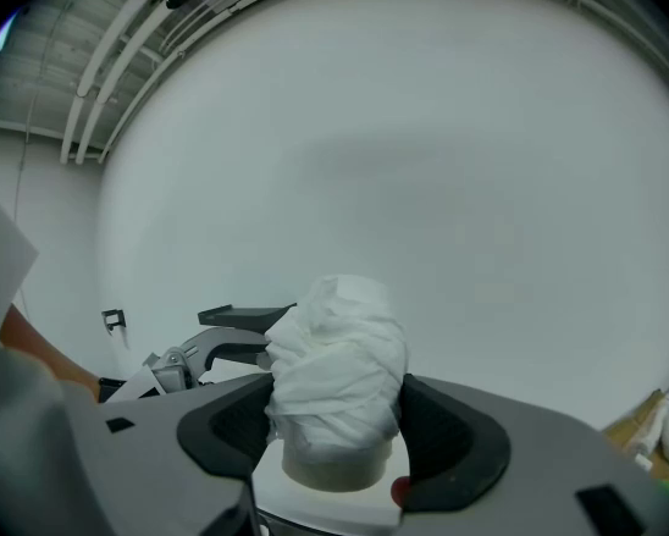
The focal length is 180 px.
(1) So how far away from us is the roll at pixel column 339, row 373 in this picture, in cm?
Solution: Approx. 8.1 cm.
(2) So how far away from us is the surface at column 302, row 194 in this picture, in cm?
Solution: Approx. 32.3 cm.
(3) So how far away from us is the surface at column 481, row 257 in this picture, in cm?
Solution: Approx. 24.2 cm.
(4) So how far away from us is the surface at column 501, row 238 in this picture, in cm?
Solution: Approx. 23.2 cm.
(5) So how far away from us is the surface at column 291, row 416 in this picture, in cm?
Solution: Approx. 7.7 cm.
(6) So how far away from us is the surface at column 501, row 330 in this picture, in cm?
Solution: Approx. 22.9 cm.
